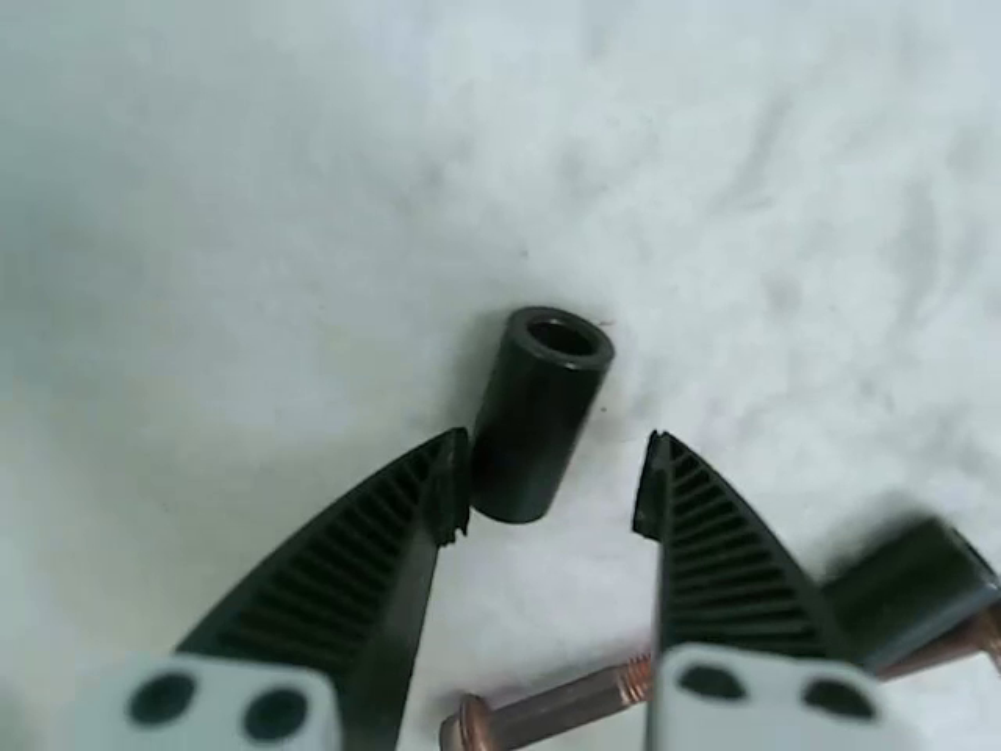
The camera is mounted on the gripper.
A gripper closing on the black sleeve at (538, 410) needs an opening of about 1.9 cm.
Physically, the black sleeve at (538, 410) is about 4.2 cm in length.
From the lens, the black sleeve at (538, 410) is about 12.4 cm away.
